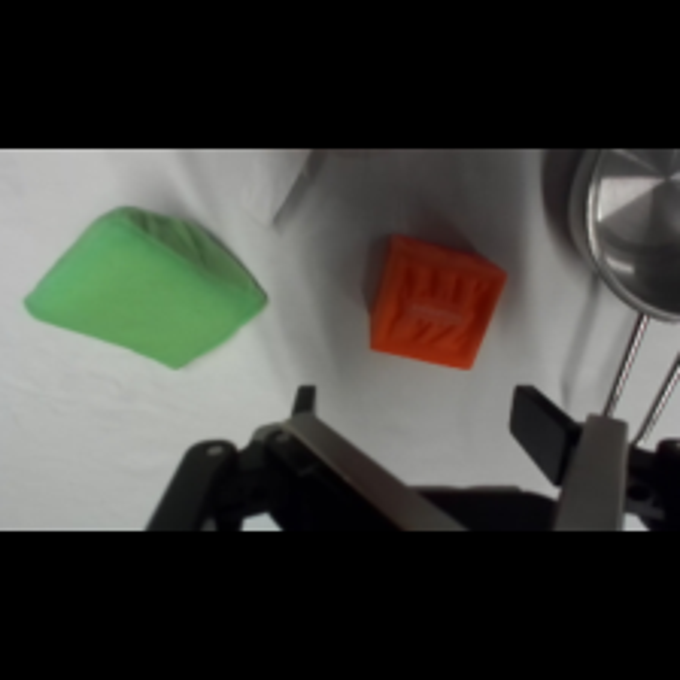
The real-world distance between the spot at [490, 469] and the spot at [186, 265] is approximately 25.7 centimeters.
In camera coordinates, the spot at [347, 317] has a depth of 24.3 centimeters.
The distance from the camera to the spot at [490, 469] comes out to 28.4 centimeters.
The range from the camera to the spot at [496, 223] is 21.5 centimeters.
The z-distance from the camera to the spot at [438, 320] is 18.8 centimeters.
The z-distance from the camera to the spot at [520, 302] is 23.2 centimeters.
